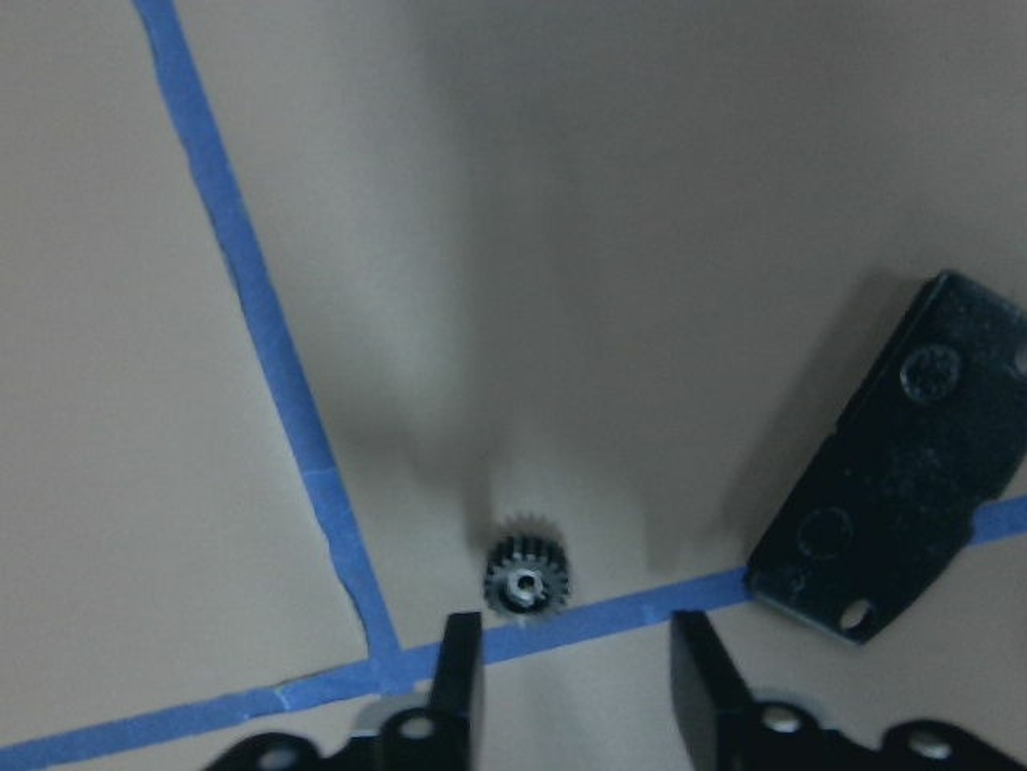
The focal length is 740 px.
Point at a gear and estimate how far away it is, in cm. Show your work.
Position in the image: (525, 569)
Edges: (527, 534), (527, 619)
Size in the image = 619 − 534 = 85 px
Actual size ≈ 2.1 cm
Depth = focal length × actual size ÷ size in the image = 740 × 2.1 ÷ 85 = 18.3 cm
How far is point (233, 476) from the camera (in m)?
0.19
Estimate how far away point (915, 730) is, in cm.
10.6
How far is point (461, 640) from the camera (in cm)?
14.4
